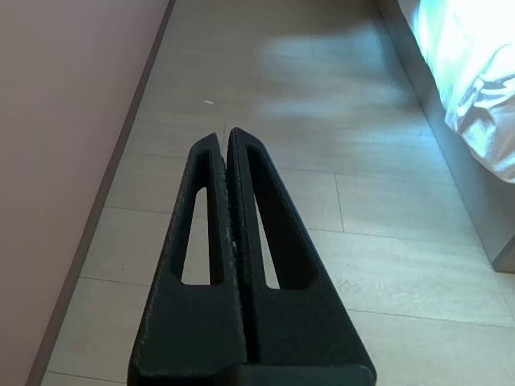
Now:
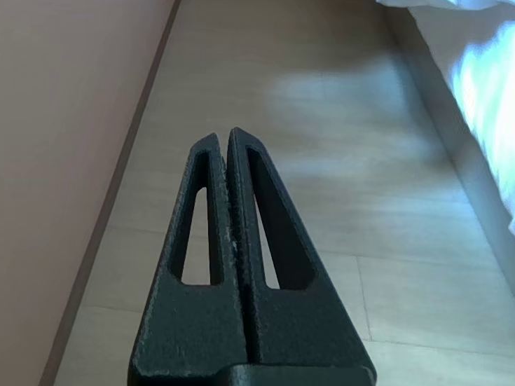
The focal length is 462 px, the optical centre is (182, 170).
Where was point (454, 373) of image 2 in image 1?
[410, 255]
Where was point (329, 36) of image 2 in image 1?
[319, 6]
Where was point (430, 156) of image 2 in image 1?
[403, 102]
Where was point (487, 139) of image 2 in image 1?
[434, 61]
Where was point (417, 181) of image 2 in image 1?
[390, 120]
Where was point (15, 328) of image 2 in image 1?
[60, 197]
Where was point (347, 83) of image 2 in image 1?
[333, 44]
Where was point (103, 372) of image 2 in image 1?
[124, 253]
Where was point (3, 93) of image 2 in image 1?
[57, 4]
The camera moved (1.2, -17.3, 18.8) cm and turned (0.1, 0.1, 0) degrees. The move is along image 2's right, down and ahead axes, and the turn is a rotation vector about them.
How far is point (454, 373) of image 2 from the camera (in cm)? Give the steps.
Match in image 1: (410, 255)
Lens distortion: small
Corrected for the turn = (410, 255) rotated by (-0.1, -0.1, 0) degrees = (409, 256)
Shift in y = 256 - 373 = -117 px
Pixels from centre = 256 - 170 = 86 px
Depth = (focal length · move down - pixels from centre · move ahead) / shift = (462 · (-17.3) - 86 · 18.8) / (-117) = (-7992.6 - 1616.8) / (-117) = -9609.4 / (-117) = 82.1 cm
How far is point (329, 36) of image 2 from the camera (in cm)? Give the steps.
Match in image 1: (319, 6)
Lens distortion: small
Corrected for the turn = (319, 6) rotated by (-0.1, -0.1, 0) degrees = (318, 7)
Shift in y = 7 - 36 = -29 px
Pixels from centre = 7 - 170 = -163 px
Depth = (focal length · move down - pixels from centre · move ahead) / shift = (462 · (-17.3) - (-163) · 18.8) / (-29) = (-7992.6 - (-3064.4)) / (-29) = -4928.2 / (-29) = 169.9 cm
